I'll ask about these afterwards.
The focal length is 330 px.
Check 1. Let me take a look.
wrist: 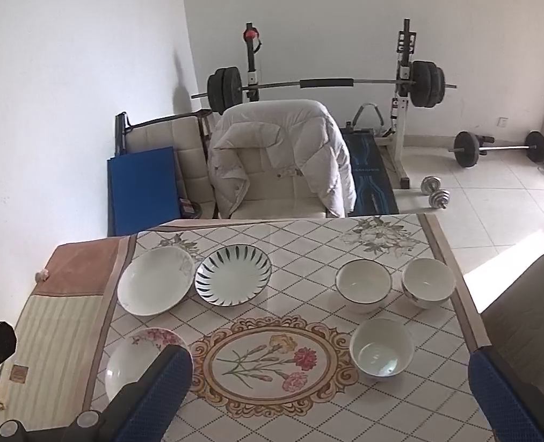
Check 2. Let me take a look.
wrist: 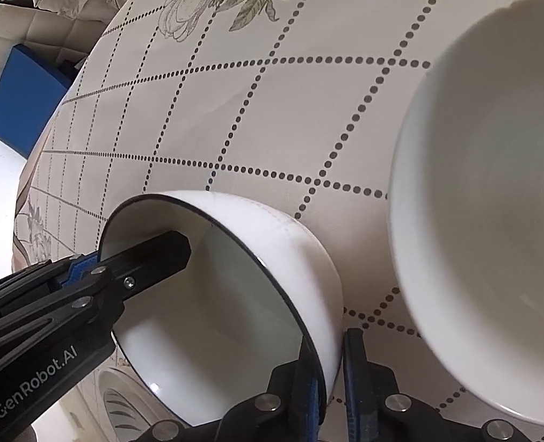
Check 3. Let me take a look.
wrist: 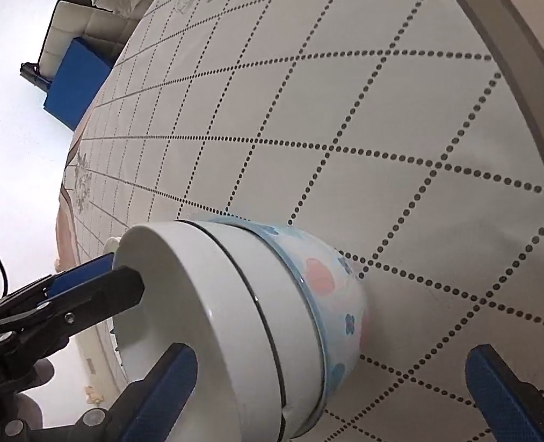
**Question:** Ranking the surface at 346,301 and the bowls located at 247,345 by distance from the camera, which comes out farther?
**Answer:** Ranking the surface at 346,301 and the bowls located at 247,345 by depth, the farther comes out as the surface at 346,301.

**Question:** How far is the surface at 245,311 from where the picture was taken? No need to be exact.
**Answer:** The range from the camera to the surface at 245,311 is 10 centimetres.

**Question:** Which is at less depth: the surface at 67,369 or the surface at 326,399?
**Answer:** In the depth comparison of the surface at 67,369 and the surface at 326,399, the closer one is the surface at 326,399.

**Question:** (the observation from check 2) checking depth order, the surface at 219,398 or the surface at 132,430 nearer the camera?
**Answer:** Between the surface at 219,398 and the surface at 132,430, the one that comes first in depth is the surface at 219,398.

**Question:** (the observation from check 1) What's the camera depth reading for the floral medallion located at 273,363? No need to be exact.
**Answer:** Seen from the camera, the floral medallion located at 273,363 lies at a depth of 58 centimetres.

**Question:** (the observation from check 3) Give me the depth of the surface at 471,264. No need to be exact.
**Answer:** The scene depth at the surface at 471,264 is 13 centimetres.

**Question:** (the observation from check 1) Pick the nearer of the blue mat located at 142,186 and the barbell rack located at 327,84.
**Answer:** Checking the blue mat located at 142,186 against the barbell rack located at 327,84, the one with less depth is the blue mat.

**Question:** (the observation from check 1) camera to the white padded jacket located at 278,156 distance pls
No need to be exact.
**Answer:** The white padded jacket located at 278,156 is at a depth of 133 centimetres.

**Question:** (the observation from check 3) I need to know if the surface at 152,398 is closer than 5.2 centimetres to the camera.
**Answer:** no

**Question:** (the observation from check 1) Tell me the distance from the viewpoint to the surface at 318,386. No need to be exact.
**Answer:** Judging by eye, the surface at 318,386 is 53 centimetres from the camera.

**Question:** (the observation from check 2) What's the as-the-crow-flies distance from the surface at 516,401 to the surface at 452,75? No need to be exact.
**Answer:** The vector from the surface at 516,401 to the surface at 452,75 has a length of 9 centimetres.

